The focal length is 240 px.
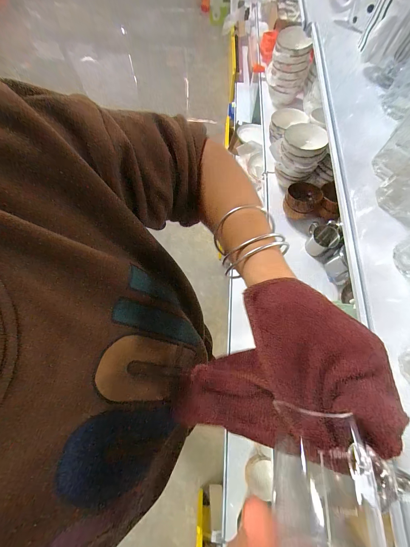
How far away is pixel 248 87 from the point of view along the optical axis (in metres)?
1.438

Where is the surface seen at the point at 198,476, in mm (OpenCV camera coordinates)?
(-27, 902, 1062)

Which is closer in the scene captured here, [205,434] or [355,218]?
[355,218]

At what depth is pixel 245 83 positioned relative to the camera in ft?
4.677

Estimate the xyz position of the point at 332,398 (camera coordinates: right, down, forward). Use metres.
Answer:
(0.067, 0.065, 0.125)

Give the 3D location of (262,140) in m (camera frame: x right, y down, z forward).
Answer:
(0.290, -0.675, 1.213)

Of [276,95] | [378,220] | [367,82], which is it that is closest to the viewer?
[378,220]

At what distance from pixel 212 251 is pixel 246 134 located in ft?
2.144

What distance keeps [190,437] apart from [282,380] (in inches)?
49.76

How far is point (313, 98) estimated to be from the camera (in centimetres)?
78.6

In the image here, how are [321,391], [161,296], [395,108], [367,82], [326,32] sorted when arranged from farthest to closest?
[326,32] → [367,82] → [395,108] → [161,296] → [321,391]

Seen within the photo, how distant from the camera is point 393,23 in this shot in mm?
363

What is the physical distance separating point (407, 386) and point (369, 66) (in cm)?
51.6

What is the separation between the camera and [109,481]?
18.7 cm

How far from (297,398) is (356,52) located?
0.663 metres

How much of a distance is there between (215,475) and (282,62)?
1.615 metres

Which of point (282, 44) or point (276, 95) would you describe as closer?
point (282, 44)

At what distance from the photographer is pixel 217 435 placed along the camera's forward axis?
1.137 m

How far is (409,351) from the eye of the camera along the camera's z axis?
24.4 centimetres

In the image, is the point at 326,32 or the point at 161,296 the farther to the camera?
the point at 326,32

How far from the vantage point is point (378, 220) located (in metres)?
0.327

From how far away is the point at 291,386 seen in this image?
0.136 metres

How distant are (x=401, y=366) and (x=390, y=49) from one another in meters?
0.475
